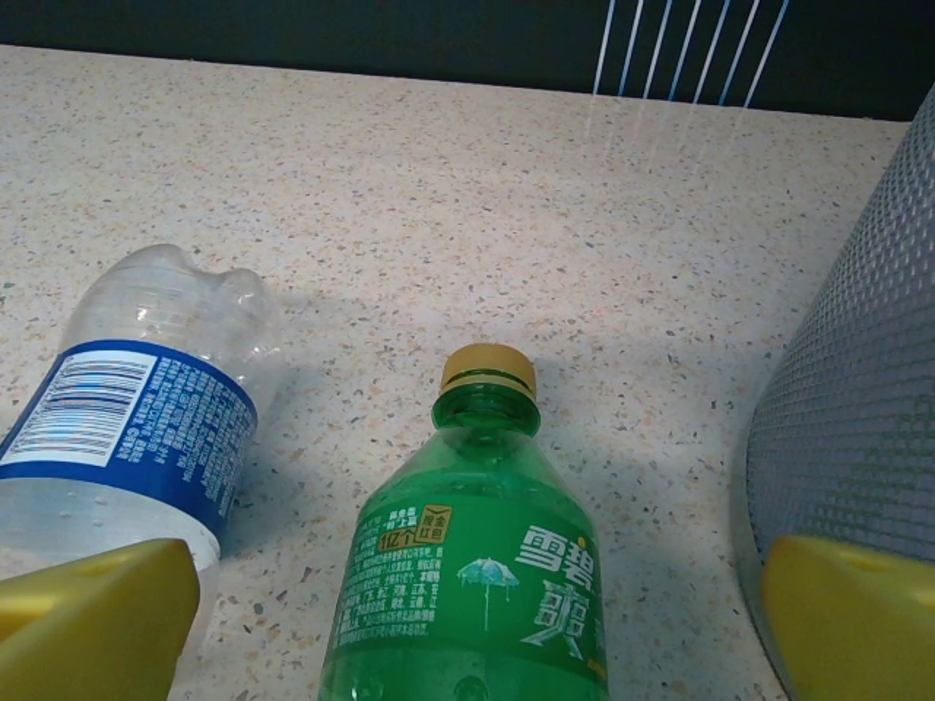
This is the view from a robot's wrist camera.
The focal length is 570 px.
Vertical end effector aim correction toward the green bottle at (469, 602) (wrist cam) - Down
fingertips to the green bottle at (469, 602) along approach axis - 0.3 inches
